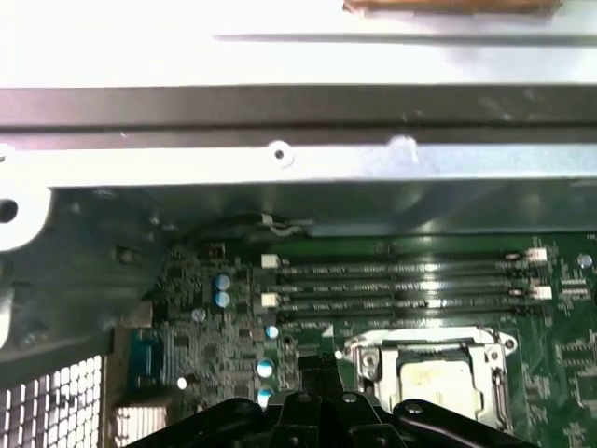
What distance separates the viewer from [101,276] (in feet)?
0.385

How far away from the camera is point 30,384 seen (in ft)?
0.393

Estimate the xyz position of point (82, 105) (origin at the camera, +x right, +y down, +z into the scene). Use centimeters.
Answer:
(-4.0, -2.3, 6.8)

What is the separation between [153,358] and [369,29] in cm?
25.5

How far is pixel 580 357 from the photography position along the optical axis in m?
0.210

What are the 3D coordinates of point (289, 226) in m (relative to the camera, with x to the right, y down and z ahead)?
(-0.004, -0.001, 0.193)

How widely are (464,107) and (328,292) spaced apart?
154 millimetres

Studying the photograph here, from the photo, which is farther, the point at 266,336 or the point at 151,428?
the point at 266,336

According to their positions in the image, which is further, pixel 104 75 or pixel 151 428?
pixel 104 75

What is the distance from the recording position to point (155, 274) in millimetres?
162

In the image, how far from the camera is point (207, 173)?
68 millimetres

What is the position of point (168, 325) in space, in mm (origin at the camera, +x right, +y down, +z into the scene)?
(-72, 54, 206)

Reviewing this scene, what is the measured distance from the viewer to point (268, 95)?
6.9cm

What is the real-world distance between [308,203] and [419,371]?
0.383 ft

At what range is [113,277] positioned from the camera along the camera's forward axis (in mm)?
126

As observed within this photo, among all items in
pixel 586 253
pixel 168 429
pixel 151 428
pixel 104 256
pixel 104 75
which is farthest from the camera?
pixel 104 75

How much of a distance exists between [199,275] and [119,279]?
3.20 inches

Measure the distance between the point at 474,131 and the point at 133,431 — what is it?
0.609 feet

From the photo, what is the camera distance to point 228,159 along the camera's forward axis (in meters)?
0.068

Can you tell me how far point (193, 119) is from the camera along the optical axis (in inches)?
2.68

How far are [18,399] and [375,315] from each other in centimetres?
16.3

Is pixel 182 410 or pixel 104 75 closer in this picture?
pixel 182 410

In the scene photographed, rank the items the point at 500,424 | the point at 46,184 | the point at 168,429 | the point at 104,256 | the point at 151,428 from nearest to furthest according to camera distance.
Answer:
the point at 46,184, the point at 168,429, the point at 104,256, the point at 151,428, the point at 500,424
